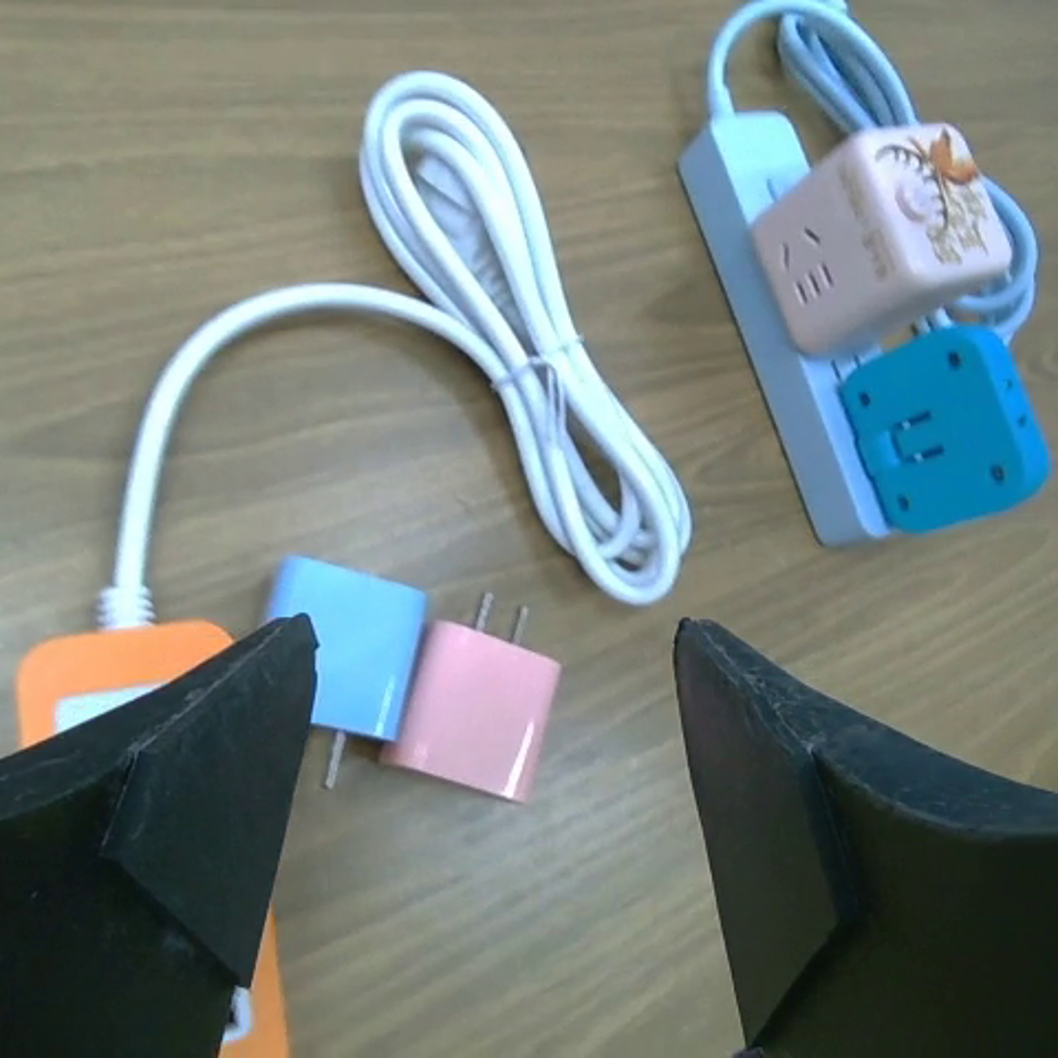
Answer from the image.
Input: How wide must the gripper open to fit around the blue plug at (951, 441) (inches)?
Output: To fit around the blue plug at (951, 441), the fingers should spread 2.3 in.
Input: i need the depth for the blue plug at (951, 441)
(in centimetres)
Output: The blue plug at (951, 441) is at a depth of 28.8 cm.
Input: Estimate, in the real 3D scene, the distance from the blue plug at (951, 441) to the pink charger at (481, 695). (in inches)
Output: Taking depth into account, the blue plug at (951, 441) and the pink charger at (481, 695) are 7.0 in apart.
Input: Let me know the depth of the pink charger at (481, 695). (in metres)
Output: Looking through the camera, the pink charger at (481, 695) is about 0.241 m away.
